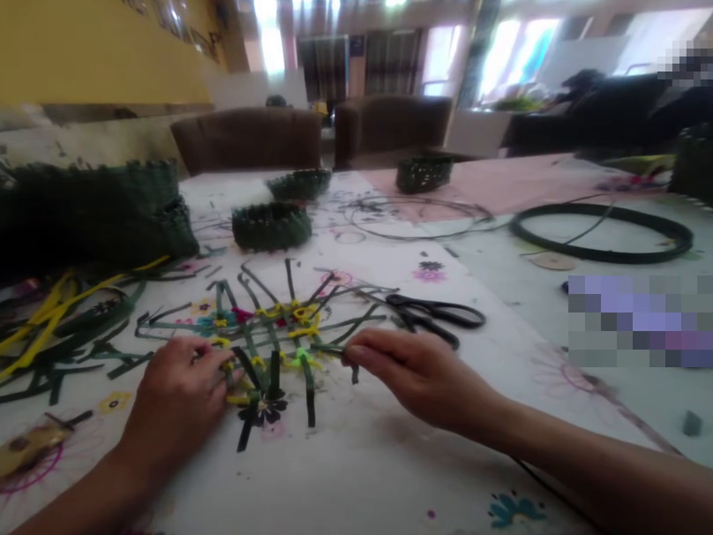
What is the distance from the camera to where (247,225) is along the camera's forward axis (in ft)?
1.627

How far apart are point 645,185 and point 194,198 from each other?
1.287 m

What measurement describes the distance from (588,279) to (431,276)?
8.03 inches

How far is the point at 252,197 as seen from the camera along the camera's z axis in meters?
0.848

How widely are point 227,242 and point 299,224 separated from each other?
19.6 cm

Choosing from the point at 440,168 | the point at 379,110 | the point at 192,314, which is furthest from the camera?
the point at 379,110

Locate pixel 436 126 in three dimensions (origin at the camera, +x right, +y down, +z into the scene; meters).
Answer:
(0.447, -1.087, 1.740)

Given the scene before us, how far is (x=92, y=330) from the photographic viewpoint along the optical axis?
33.1 cm

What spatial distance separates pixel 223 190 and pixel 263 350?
0.855m

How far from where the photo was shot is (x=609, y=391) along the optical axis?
11.84 inches

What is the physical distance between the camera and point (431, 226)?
65.2cm

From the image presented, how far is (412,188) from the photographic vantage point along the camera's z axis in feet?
2.792

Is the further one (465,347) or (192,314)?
(192,314)

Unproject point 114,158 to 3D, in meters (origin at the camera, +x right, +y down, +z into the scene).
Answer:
(-0.948, -0.567, 0.974)

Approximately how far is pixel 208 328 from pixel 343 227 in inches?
16.00

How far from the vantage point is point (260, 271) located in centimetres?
48.4

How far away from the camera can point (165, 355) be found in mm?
218

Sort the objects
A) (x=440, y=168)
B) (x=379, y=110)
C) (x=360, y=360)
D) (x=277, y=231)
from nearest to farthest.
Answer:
(x=360, y=360), (x=277, y=231), (x=440, y=168), (x=379, y=110)

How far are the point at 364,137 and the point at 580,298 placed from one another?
1.499 m

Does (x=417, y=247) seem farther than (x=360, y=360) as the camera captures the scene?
Yes

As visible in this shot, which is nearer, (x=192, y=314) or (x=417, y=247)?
(x=192, y=314)

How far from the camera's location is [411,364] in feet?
0.651

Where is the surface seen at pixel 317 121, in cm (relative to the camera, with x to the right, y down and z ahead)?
(-19.0, -90.8, 132.5)
